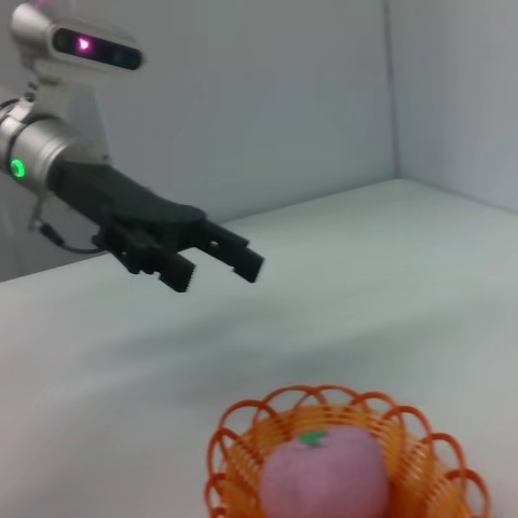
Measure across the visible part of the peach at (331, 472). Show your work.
Physical span ~ 6.1 cm
Edges: (262, 472), (384, 472)
Apparent span = 384 - 262 = 122 px
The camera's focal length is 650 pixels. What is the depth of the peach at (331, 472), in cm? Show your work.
Distance from the camera = focal length * physical span / apparent span = 650 * 6.1 / 122 = 32.5 cm
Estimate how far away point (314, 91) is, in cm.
88.7
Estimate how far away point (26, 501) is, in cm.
41.1
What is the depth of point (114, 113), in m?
0.814
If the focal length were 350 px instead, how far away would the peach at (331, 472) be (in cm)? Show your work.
Distance from the camera = focal length * physical span / apparent span = 350 * 6.1 / 122 = 17.5 cm
